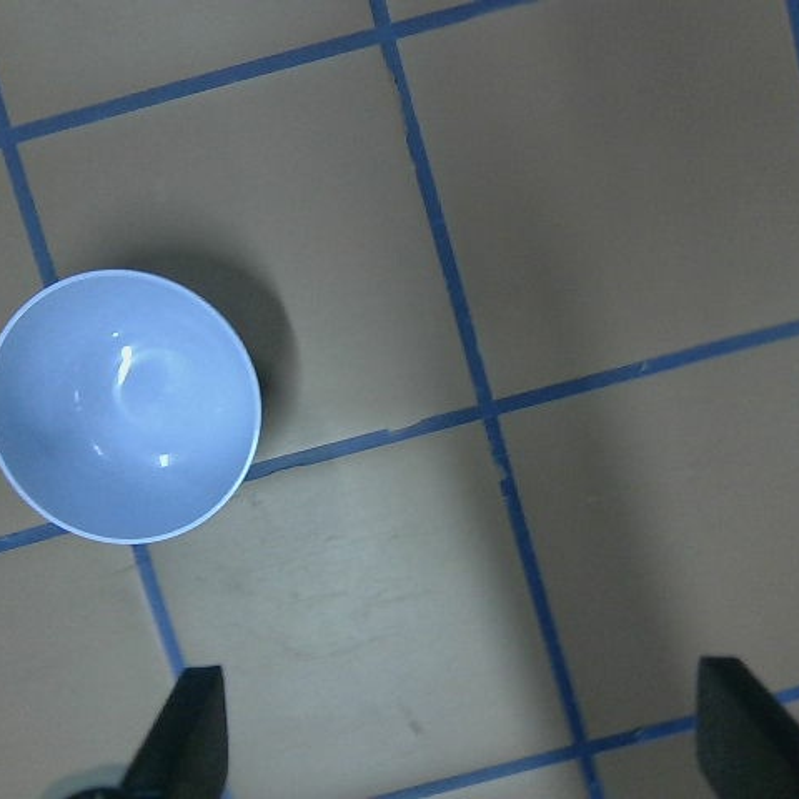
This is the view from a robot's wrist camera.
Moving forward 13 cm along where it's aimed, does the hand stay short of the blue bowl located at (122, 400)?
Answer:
yep
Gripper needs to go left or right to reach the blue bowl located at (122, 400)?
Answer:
For the blue bowl located at (122, 400), it's left.
